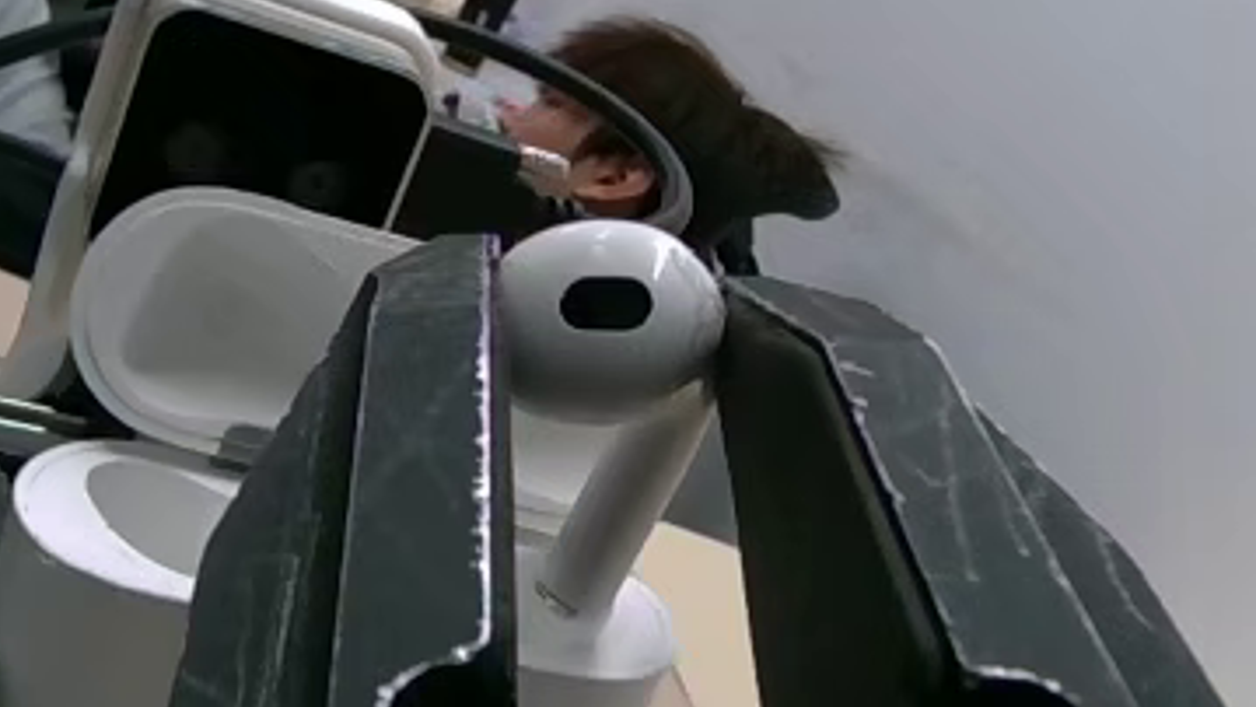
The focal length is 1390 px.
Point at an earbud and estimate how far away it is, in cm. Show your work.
Location: (614, 313)
Opposite edges: (610, 222), (610, 421)
Size in the image = 421 - 222 = 199 px
Actual size: about 1.4 cm
Distance = focal length * actual size / size in the image = 1390 * 1.4 / 199 = 9.8 cm
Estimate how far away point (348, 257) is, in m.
0.188
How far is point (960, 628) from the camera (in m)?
0.062
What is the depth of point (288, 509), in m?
0.067
